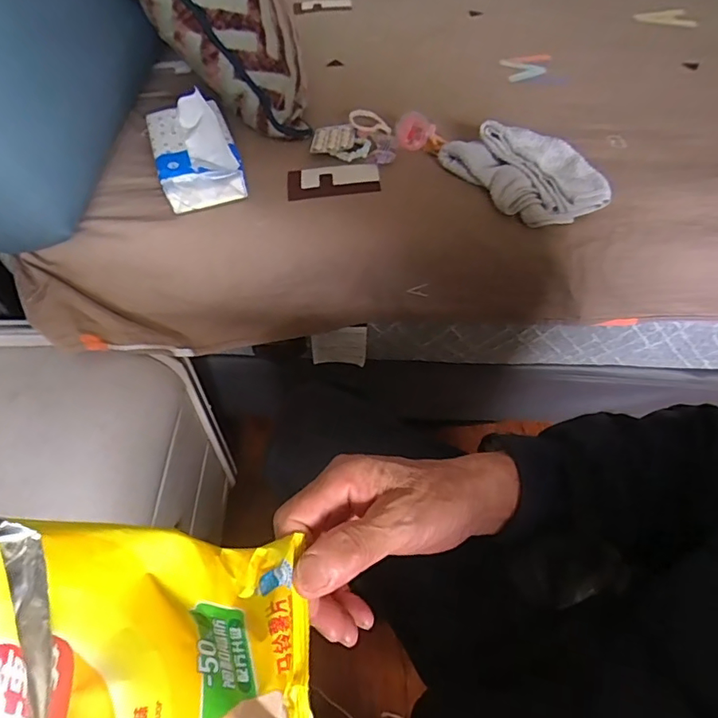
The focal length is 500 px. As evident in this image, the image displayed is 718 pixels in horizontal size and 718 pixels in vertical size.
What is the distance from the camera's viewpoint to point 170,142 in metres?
0.576

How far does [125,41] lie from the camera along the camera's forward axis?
608 millimetres

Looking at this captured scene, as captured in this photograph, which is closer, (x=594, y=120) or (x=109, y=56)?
(x=109, y=56)

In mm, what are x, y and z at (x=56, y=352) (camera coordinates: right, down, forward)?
(-335, -7, 552)

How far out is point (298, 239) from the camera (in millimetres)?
591

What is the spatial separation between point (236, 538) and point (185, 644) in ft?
2.634

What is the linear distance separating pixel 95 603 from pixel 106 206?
1.743ft

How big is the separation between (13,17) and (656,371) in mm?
910

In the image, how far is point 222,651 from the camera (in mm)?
208

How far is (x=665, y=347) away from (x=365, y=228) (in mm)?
461

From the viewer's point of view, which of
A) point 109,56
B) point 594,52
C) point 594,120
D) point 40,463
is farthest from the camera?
point 594,52

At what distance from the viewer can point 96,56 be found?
57.5cm

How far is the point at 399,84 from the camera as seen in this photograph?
80.8 cm

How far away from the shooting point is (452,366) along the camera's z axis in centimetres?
78.0

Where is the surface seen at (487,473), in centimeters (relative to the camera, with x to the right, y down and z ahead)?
(7.9, 7.0, 30.8)

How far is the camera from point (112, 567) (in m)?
0.190

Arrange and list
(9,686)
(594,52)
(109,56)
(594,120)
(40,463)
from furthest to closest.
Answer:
(594,52) → (594,120) → (109,56) → (40,463) → (9,686)

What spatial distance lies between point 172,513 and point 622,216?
0.665 metres

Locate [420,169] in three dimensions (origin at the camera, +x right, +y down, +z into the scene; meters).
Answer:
(0.078, -0.240, 0.635)

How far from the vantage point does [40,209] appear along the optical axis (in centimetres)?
50.5

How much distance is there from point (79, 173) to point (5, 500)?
34.8 cm

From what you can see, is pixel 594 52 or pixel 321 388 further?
pixel 594 52

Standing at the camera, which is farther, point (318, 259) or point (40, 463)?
point (318, 259)
